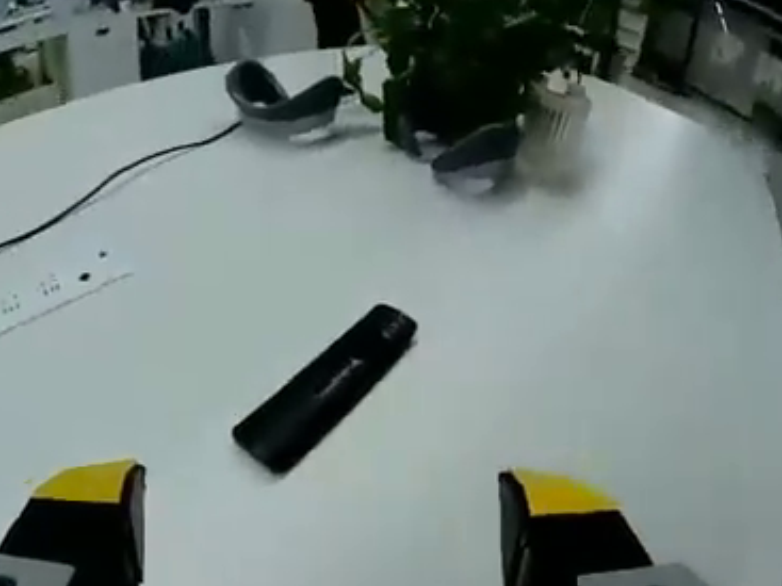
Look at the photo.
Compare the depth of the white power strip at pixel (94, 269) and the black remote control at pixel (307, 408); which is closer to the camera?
the black remote control

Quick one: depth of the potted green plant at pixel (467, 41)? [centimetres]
47cm

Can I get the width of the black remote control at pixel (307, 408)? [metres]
0.04m

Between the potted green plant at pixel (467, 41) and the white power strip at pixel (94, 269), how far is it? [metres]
0.47m

